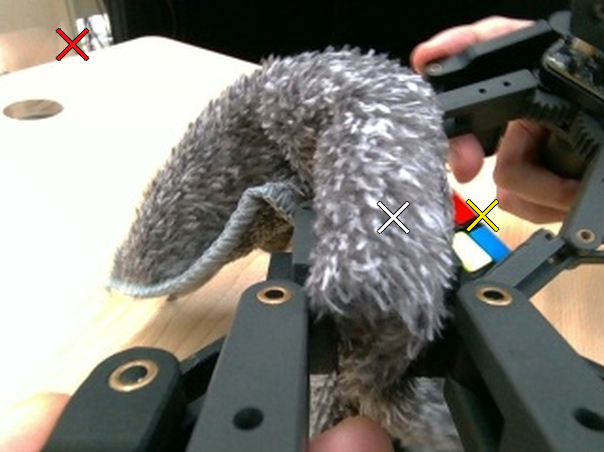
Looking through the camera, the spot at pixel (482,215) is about 328 millimeters away.
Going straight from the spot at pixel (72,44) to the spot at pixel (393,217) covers 1915 millimeters.
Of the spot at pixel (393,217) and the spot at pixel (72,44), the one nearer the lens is the spot at pixel (393,217).
